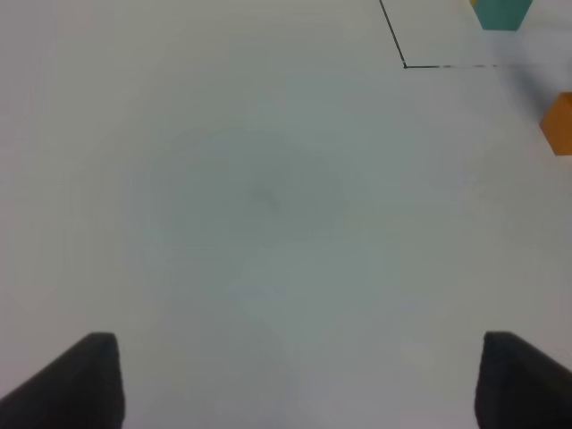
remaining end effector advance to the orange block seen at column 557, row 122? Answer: ~14.6 inches.
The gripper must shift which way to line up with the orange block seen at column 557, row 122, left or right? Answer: Right.
